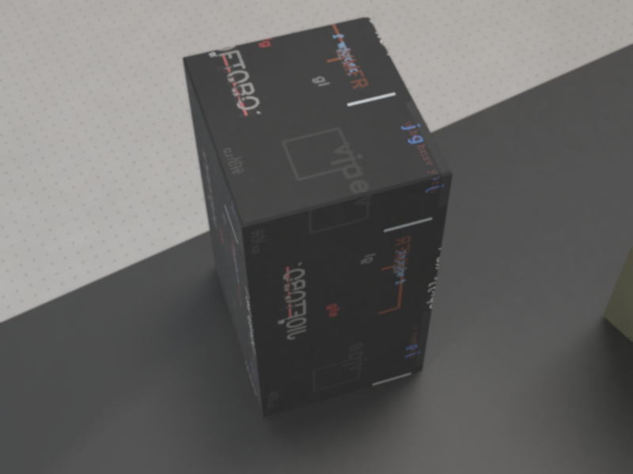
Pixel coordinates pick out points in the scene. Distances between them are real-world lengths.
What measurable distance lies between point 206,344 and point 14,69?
1550mm

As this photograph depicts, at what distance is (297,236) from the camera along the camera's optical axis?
1.000 feet

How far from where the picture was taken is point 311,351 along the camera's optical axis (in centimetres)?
36.3

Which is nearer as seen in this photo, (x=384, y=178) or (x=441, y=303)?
(x=384, y=178)

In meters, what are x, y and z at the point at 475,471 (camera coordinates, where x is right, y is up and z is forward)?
(0.060, -0.089, 0.377)

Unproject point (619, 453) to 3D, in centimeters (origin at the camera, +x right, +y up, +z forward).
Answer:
(11.6, -8.3, 38.1)

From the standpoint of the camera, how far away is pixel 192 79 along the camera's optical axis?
329 millimetres

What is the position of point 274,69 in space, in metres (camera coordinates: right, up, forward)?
(-0.014, 0.056, 0.332)

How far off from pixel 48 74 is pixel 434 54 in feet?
2.337

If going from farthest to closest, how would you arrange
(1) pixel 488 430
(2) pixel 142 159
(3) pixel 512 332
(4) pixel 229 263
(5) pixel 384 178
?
(2) pixel 142 159, (3) pixel 512 332, (1) pixel 488 430, (4) pixel 229 263, (5) pixel 384 178

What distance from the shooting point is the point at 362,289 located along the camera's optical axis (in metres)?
0.340

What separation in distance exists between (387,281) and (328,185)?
0.055 meters

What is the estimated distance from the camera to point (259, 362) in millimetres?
357

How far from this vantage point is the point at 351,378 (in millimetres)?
389

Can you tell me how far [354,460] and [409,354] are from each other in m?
0.046

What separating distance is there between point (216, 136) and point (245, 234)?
3.7 cm

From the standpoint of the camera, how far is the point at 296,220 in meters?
0.299

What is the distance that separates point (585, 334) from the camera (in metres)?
0.413

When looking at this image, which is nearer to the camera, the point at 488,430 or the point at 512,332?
the point at 488,430

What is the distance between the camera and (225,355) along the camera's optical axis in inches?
16.09

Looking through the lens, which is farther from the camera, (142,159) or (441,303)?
(142,159)

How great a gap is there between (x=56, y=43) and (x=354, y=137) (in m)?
1.671

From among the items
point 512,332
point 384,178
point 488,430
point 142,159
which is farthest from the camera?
point 142,159
